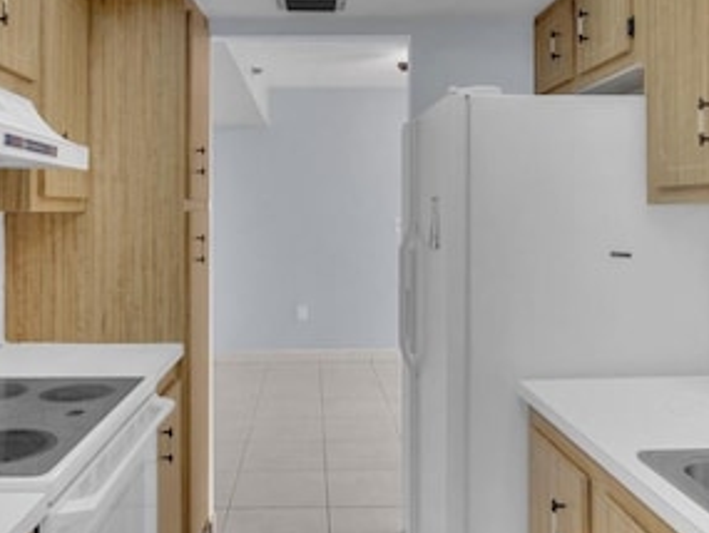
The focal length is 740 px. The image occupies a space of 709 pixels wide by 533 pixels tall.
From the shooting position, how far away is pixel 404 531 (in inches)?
124

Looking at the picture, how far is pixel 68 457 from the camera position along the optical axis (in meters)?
1.44

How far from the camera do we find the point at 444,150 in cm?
227

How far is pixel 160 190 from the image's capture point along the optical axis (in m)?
2.60

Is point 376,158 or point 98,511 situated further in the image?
point 376,158

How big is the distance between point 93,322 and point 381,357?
4.22 meters

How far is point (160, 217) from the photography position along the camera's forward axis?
2.60m

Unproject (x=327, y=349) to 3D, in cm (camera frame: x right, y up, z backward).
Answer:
(-26, -74, -671)

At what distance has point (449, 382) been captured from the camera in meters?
2.21

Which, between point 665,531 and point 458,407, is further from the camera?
point 458,407

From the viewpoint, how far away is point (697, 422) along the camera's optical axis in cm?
179

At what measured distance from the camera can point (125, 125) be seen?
8.54 feet

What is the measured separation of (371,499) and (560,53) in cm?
219

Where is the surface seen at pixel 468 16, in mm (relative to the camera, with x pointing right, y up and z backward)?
(477, 1059, -3104)

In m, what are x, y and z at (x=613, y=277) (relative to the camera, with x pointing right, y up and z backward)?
(0.74, -0.03, -2.19)

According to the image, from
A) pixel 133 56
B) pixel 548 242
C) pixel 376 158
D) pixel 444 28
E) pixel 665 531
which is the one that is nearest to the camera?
pixel 665 531

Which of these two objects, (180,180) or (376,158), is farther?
(376,158)

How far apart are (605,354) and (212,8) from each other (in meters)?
1.96

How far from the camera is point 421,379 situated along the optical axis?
2630 millimetres

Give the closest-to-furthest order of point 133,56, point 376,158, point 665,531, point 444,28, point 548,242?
point 665,531
point 548,242
point 133,56
point 444,28
point 376,158

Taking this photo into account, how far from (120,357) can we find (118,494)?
2.61 ft

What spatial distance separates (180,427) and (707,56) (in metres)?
2.02

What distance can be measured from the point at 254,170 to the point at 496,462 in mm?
4809
